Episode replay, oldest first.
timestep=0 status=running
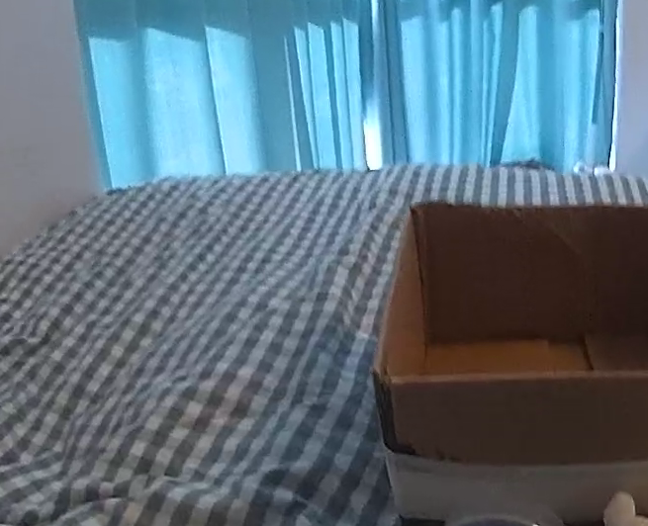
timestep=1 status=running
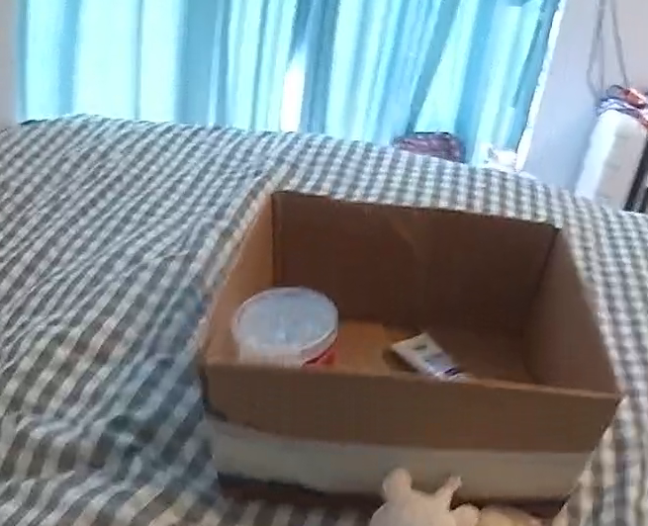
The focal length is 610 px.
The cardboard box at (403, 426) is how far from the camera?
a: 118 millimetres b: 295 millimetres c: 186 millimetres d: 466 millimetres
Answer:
b
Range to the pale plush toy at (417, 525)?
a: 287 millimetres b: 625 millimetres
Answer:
a
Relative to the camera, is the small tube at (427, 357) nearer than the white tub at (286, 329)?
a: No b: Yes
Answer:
a
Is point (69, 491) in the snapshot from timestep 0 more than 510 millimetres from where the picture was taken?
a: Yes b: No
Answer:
b
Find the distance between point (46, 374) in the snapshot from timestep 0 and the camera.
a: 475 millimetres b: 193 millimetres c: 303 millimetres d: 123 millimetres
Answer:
a
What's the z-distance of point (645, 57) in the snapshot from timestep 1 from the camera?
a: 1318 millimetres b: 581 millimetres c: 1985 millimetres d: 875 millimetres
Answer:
c
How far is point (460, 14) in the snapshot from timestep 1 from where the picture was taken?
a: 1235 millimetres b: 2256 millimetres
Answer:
b
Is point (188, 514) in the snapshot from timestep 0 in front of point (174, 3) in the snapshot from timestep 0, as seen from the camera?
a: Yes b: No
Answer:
a
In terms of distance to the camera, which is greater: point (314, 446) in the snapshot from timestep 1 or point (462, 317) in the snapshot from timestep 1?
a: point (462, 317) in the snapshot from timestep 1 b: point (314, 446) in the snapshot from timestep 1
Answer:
a
